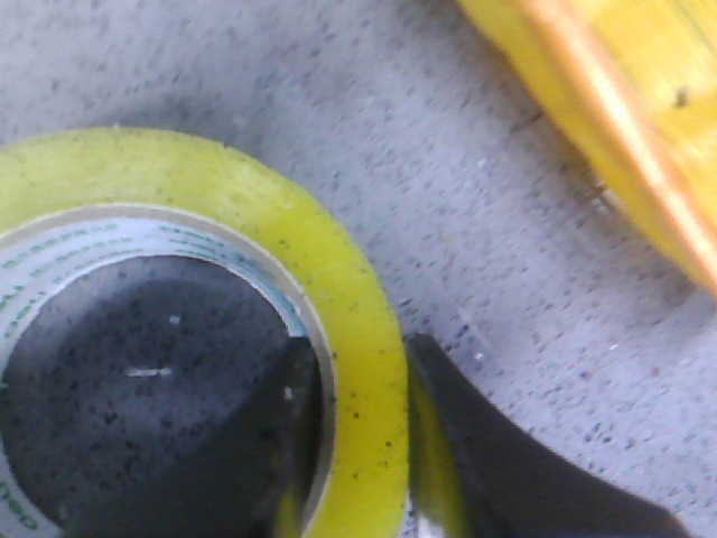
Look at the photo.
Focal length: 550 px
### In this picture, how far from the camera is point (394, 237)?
roughly 17.2 cm

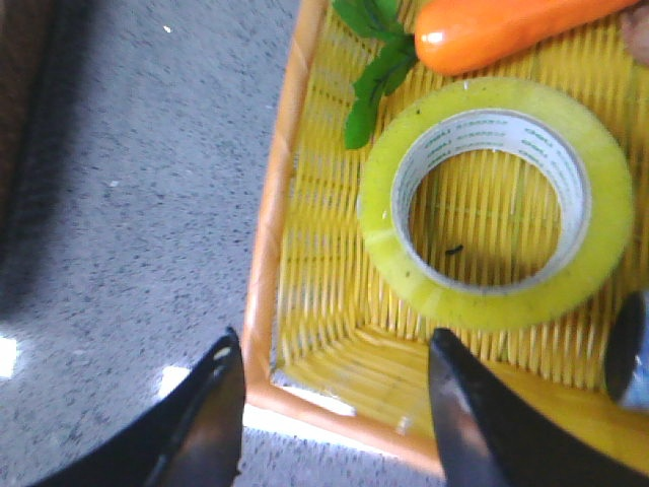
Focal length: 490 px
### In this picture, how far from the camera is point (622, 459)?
roughly 18.8 cm

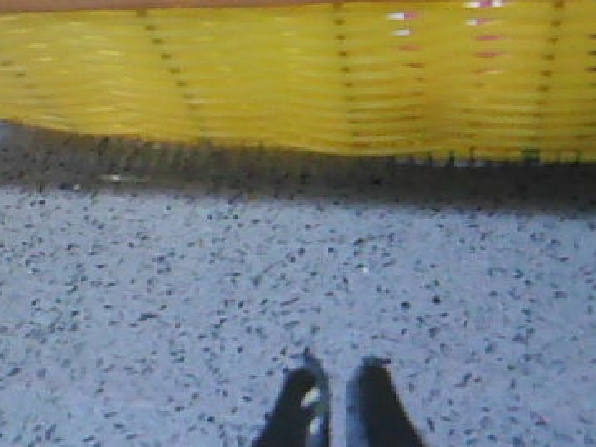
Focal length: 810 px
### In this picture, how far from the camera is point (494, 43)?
roughly 17.2 cm

